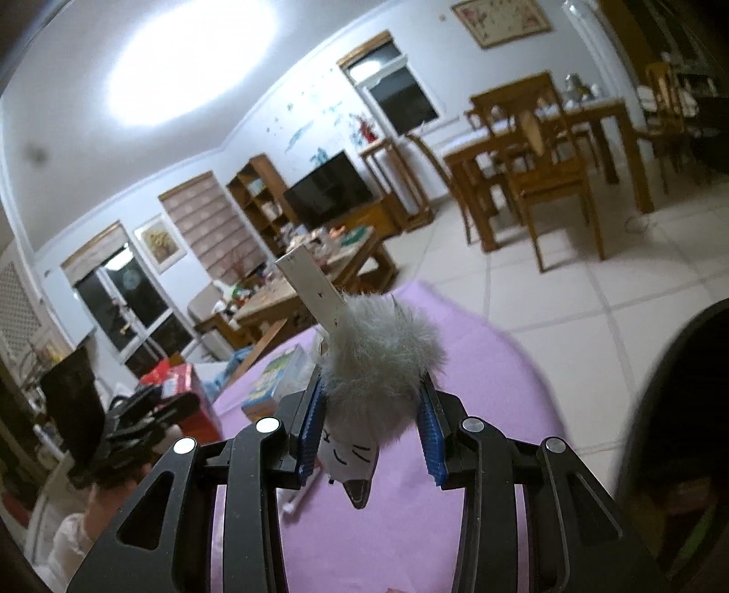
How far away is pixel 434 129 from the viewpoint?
2.98m

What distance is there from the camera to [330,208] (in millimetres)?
3762

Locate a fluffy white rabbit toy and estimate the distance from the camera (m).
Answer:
(378,365), 0.101 m

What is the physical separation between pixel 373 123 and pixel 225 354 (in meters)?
3.42

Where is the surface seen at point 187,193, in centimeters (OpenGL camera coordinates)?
(-282.4, 180.4, -359.5)

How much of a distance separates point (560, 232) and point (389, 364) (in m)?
2.12

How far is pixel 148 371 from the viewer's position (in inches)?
110.19

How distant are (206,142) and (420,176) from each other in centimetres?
349.3

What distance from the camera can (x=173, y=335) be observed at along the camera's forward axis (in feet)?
10.49

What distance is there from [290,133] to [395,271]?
2.88 m

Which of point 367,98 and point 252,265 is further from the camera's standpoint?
point 252,265

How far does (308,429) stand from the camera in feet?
0.27

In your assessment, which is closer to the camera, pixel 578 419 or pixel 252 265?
pixel 578 419

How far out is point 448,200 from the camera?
11.185ft

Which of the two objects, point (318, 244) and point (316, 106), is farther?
point (316, 106)

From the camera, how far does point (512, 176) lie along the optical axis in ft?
4.00

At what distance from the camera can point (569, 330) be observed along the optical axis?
1.04 meters

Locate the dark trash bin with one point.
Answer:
[675,434]

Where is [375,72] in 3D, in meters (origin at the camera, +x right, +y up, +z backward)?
(0.134, 3.024, -2.724)
